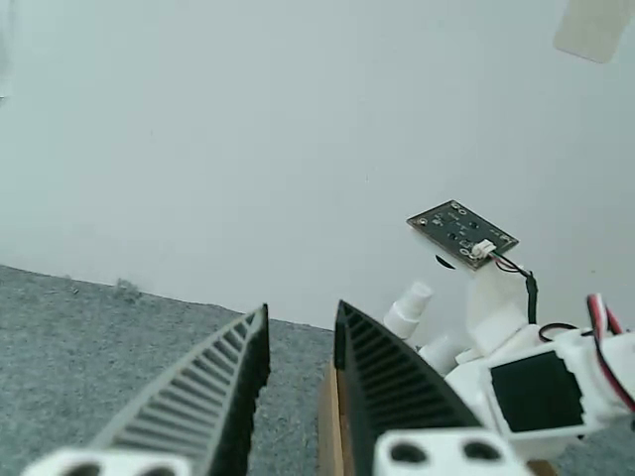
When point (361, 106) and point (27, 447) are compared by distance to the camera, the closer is point (27, 447).
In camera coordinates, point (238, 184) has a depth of 0.482 metres.
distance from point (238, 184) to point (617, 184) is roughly 0.397 metres
